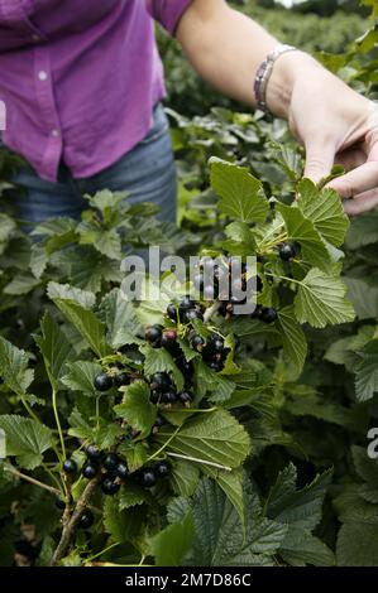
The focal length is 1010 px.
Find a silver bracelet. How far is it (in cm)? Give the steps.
Pixel: (267, 75)
Edges: (257, 105), (280, 44)
Apparent size = sqrt((280 - 257)**2 + (105 - 44)**2) = 65 px
True size ~ 6.8 cm
Distance = focal length * true size / apparent size = 1010 * 6.8 / 65 = 105.7 cm
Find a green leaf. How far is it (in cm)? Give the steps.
Pixel: (230, 531)
Edges: (194, 511), (273, 553)
Apparent size = sqrt((273 - 194)**2 + (553 - 511)**2) = 89 px
True size ~ 6.8 cm
Distance = focal length * true size / apparent size = 1010 * 6.8 / 89 = 77.2 cm
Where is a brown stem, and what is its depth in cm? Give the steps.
Pixel: (73, 521)
Edges: (52, 565), (97, 476)
Apparent size = sqrt((97 - 52)**2 + (565 - 476)**2) = 100 px
True size ~ 7.7 cm
Distance = focal length * true size / apparent size = 1010 * 7.7 / 100 = 77.8 cm
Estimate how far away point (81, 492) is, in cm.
78.7
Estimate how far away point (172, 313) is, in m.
0.781
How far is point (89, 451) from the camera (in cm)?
76.7
